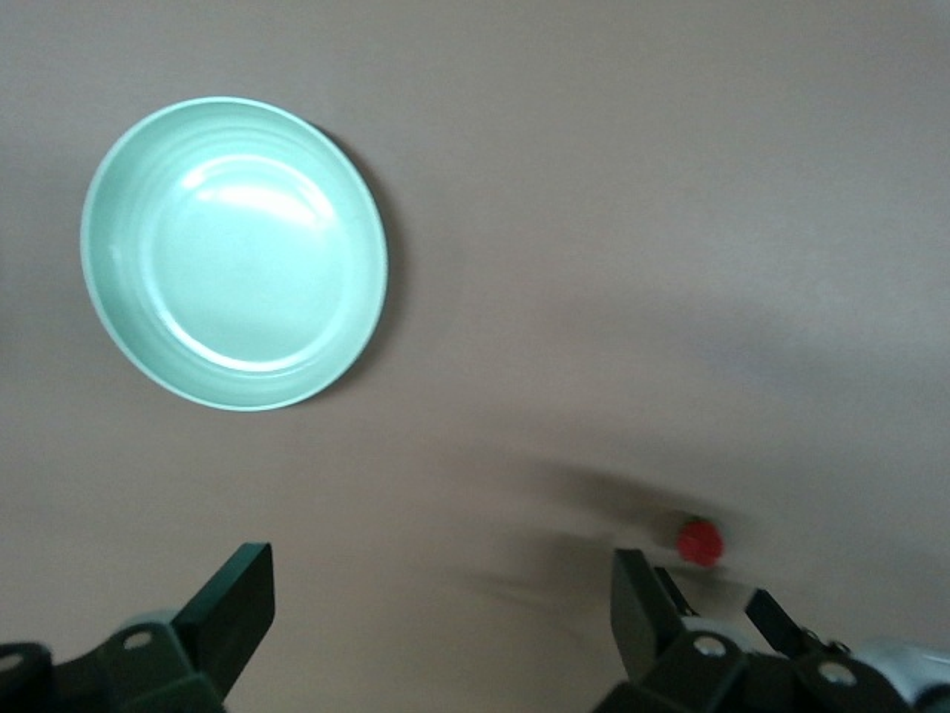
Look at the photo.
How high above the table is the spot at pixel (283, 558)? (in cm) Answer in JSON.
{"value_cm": 0.0}
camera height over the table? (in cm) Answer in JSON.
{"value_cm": 38.8}
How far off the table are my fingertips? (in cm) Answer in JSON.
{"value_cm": 24.1}
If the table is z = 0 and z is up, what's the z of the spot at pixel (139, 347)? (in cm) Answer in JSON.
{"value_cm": 1.9}
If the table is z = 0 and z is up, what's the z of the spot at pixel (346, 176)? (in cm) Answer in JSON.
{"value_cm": 1.8}
